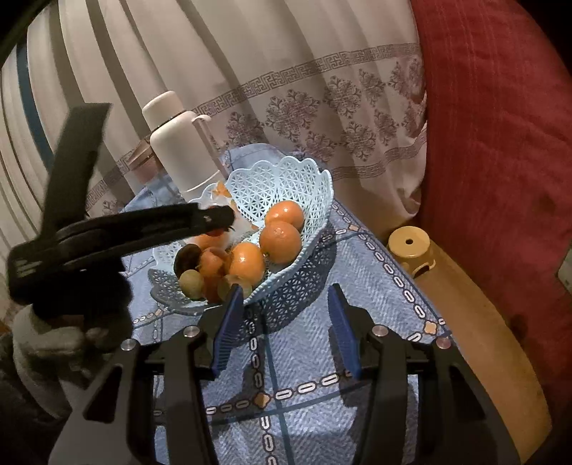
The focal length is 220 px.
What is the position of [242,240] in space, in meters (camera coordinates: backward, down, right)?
(-0.268, 0.008, -0.051)

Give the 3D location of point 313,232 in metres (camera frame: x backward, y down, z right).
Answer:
(-0.212, -0.002, 0.029)

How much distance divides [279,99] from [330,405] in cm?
63.4

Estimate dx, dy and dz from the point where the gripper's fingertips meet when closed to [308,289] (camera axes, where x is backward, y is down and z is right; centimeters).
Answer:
(-5.6, 1.1, 2.0)

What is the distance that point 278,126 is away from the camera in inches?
23.23

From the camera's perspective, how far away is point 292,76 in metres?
0.56

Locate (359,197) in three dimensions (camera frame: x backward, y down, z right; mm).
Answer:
(-829, -144, 299)

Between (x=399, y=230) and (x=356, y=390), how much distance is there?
0.97m

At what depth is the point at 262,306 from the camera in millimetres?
188

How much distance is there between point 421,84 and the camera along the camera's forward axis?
60.8 centimetres

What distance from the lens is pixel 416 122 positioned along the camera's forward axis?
68.1 cm

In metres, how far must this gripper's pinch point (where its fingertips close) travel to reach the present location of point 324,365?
0.06

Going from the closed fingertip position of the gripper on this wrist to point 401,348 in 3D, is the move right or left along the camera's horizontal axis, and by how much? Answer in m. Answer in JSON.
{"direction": "right", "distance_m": 0.041}

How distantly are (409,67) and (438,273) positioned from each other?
89.2 cm

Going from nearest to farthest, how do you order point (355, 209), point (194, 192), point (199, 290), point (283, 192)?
point (199, 290), point (283, 192), point (194, 192), point (355, 209)

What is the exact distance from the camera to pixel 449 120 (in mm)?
575

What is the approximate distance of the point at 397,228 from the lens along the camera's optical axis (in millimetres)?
944

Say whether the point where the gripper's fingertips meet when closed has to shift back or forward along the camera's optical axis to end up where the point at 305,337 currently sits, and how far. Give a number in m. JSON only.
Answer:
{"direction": "forward", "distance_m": 0.022}

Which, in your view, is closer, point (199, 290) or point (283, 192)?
point (199, 290)

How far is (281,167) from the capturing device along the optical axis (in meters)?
0.27

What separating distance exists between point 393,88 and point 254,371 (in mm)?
868

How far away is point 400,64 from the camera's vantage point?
53.4 cm

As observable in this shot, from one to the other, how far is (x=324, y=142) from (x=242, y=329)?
697mm

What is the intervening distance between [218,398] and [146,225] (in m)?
0.14

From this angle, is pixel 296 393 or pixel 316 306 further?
pixel 316 306

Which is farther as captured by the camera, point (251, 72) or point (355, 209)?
point (355, 209)

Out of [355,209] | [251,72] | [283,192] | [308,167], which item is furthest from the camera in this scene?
[355,209]
